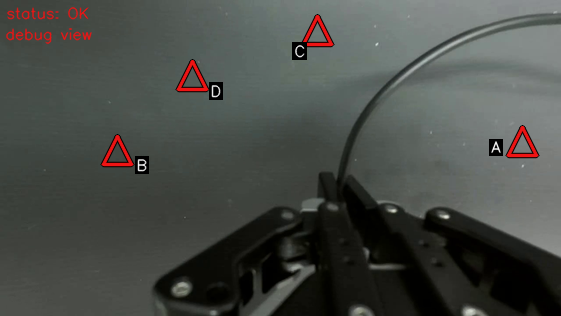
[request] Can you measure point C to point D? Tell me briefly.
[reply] approx 11.2 cm
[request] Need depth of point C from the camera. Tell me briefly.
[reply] 25.2 cm from the camera.
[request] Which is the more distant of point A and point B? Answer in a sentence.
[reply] That would be point B.
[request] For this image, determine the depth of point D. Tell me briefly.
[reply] Roughly 27.8 cm.
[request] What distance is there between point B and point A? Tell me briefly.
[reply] About 36.2 cm.
